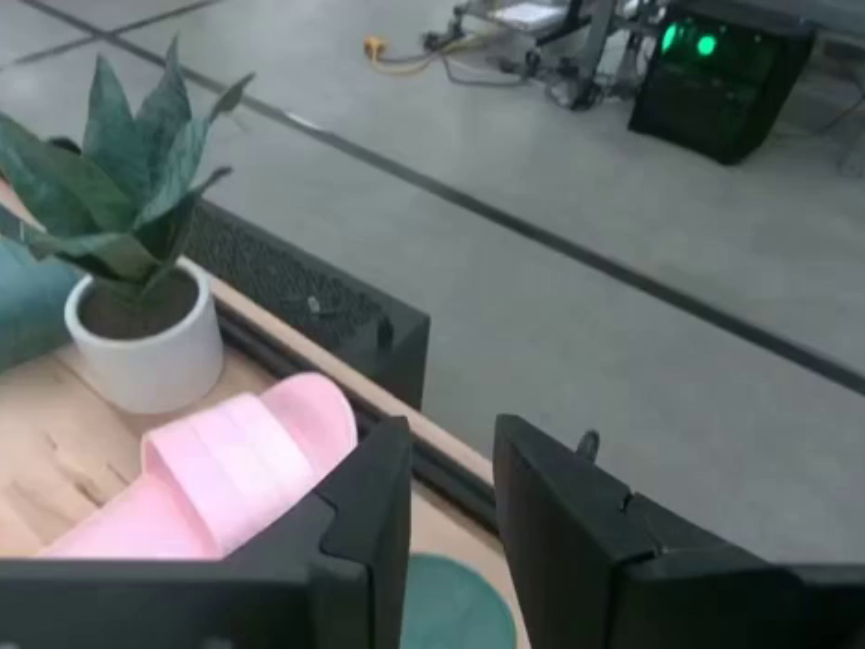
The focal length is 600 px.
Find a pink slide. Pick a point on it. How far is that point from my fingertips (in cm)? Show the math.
Where the fingertips would meet: at (452, 436), depth ≈ 10.9 cm
Pink slide: at (235, 461), depth ≈ 34.3 cm
Forward = object depth − fingertip depth = 34.3 − 10.9 = 23.4 cm
Right of the fingertips ≈ -10.2 cm
Down from the fingertips ≈ 5.5 cm
Distance = √(forward² + right² + down²) = √(23.4² + (-10.2)² + 5.5²) = 26.1 cm
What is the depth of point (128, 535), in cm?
34.5
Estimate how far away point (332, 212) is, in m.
2.004
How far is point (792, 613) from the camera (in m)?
0.037
